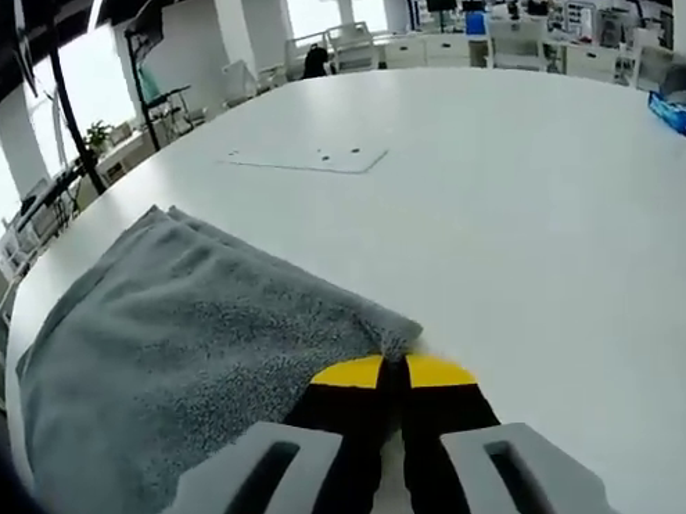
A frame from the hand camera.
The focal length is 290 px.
The camera depth at the towel at column 176, row 345 is 0.152 m.
The camera sees the point at column 343, row 53 at a depth of 2.310 m.
Of the point at column 358, row 39 and the point at column 581, row 344, the more remote from the camera is the point at column 358, row 39.
By my estimate, the point at column 232, row 112 is 0.769 m from the camera.
Looking through the camera, the point at column 279, row 196 is about 0.273 m away.
Between the point at column 136, row 197 and the point at column 316, row 49, the one closer to the camera is the point at column 136, row 197.
